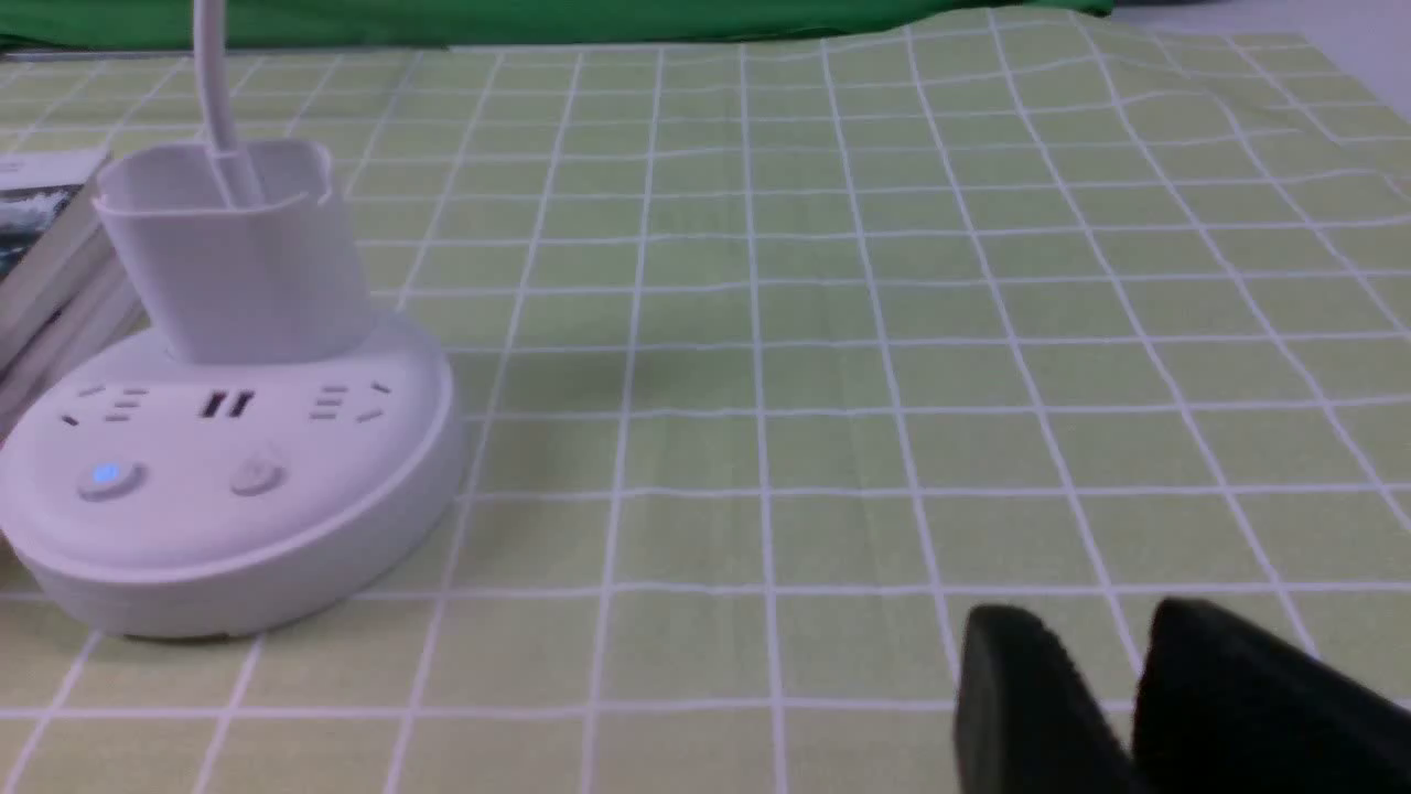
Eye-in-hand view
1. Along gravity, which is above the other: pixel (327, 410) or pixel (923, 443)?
pixel (327, 410)
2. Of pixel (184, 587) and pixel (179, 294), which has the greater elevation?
pixel (179, 294)
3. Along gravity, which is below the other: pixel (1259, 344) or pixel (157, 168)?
pixel (1259, 344)
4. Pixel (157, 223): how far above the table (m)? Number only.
0.083
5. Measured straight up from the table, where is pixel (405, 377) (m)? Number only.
0.031
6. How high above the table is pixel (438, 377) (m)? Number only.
0.028
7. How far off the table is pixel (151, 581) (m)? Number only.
0.026
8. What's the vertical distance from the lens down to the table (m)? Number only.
0.232
